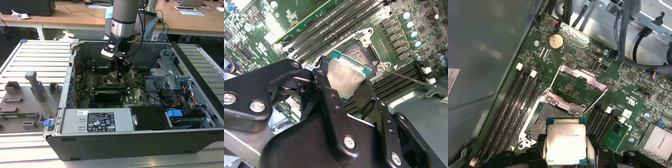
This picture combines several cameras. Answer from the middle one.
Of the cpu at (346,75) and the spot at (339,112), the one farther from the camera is the cpu at (346,75).
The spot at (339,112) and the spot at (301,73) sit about 4.6 cm from each other.
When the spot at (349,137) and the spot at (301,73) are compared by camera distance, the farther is the spot at (301,73).
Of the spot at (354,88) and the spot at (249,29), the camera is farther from the spot at (249,29).
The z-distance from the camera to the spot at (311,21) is 16.0 cm.
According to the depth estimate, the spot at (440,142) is 14.8 cm from the camera.
